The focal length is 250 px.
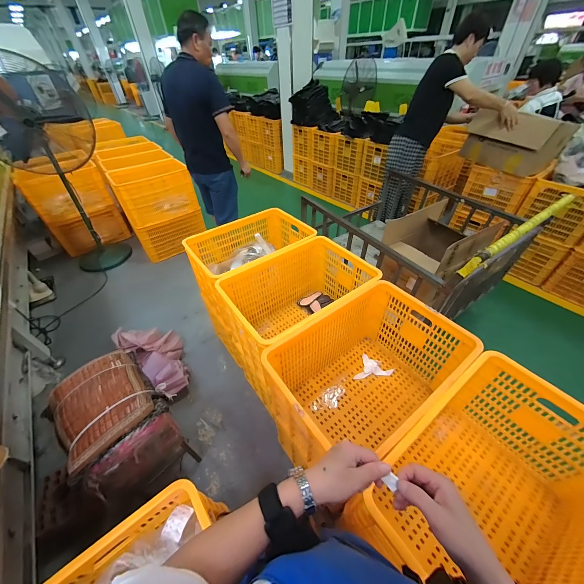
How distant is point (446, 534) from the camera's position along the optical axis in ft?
0.94

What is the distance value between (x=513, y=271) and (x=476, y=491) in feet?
6.82

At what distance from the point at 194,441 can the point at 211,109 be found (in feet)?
6.30

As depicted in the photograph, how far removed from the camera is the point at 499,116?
1751mm

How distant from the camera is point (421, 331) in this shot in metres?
0.99

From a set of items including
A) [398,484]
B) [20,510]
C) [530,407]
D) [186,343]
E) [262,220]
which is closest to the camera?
[398,484]

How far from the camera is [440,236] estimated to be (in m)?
1.64

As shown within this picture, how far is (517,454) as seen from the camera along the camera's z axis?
2.904 feet

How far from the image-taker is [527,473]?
86.3cm

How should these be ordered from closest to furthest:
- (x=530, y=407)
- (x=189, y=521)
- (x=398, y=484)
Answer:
(x=398, y=484)
(x=189, y=521)
(x=530, y=407)

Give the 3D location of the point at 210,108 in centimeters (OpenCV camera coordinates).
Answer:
(-50.7, -114.0, 157.7)

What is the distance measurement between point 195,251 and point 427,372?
1257 mm

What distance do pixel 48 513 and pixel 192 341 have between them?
3.212ft

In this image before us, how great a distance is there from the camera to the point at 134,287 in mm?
2232

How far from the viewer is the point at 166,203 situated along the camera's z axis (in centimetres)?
234.8

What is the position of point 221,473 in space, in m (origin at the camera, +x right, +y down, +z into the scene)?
(-0.336, 0.866, 1.213)

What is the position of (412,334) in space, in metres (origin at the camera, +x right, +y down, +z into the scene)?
(0.491, 0.172, 1.034)

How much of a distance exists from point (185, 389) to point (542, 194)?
2.78 metres

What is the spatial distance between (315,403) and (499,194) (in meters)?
2.29

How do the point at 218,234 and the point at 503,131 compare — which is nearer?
the point at 218,234

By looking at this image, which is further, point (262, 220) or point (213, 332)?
point (213, 332)

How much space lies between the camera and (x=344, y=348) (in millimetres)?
1216

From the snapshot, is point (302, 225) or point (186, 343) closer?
point (302, 225)
